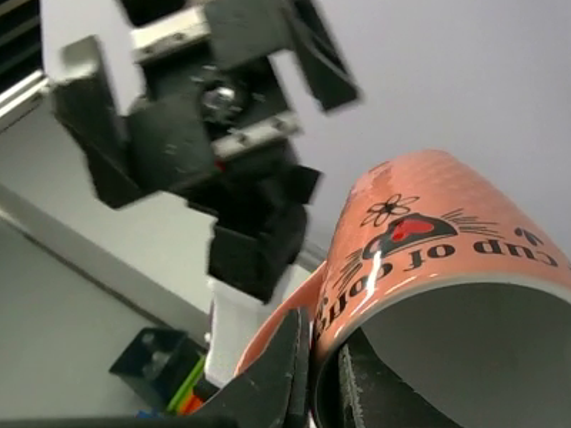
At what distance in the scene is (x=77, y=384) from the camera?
2.409 m

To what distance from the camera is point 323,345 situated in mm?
117

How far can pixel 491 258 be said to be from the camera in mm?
110

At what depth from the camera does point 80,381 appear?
2.418 meters

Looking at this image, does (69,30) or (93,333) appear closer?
(69,30)

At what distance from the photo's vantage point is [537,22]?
0.504 meters

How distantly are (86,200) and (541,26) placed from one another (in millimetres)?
2364

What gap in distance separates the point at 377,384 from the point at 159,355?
2388mm

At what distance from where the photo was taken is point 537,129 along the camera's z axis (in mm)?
575

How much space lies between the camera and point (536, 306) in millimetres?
149

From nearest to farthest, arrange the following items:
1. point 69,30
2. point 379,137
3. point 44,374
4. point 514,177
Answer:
point 514,177
point 379,137
point 69,30
point 44,374

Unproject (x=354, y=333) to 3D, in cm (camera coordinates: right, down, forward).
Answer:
(1.5, 2.5, 11.6)

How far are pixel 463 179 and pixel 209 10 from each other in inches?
7.86

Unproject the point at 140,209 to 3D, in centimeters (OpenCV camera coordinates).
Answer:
(-65.5, -2.1, 261.4)

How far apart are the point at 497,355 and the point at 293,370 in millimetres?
84

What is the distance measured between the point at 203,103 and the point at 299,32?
63mm

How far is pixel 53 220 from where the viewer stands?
252.1cm

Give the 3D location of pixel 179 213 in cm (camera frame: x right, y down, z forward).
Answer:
(-48.7, -0.2, 264.3)

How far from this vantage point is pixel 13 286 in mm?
2570

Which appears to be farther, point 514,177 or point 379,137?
point 379,137

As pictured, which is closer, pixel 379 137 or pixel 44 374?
pixel 379 137

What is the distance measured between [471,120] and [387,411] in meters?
0.575

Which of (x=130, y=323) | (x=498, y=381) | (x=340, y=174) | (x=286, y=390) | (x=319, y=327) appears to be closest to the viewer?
(x=286, y=390)
